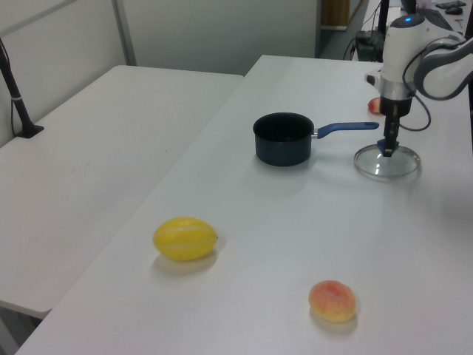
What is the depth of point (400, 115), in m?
1.10
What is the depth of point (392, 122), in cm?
111.3
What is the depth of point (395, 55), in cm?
99.4
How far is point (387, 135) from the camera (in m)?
1.11
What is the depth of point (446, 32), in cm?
96.7
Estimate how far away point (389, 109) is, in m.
1.09
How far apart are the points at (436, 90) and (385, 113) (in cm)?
19.5
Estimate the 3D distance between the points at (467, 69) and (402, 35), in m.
0.16
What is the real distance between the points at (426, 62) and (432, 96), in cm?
7.2
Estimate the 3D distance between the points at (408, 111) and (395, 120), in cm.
3.7
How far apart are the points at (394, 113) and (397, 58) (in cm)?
14.8
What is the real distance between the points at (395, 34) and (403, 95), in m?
0.15
